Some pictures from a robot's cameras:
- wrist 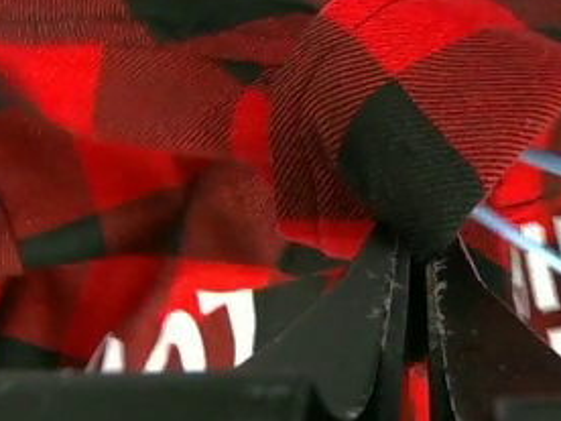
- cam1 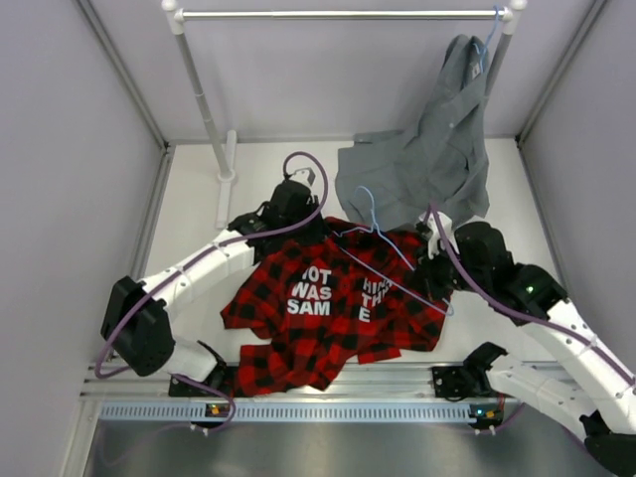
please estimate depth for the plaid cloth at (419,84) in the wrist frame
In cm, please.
12.6 centimetres

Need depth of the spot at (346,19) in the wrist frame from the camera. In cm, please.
13.8 centimetres

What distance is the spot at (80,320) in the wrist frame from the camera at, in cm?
26.1 centimetres

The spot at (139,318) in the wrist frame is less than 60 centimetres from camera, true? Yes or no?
Yes

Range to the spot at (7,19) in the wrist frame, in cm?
22.6 centimetres

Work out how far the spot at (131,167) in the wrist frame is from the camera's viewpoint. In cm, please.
24.4 centimetres

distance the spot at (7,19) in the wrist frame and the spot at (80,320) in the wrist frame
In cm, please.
9.3 centimetres

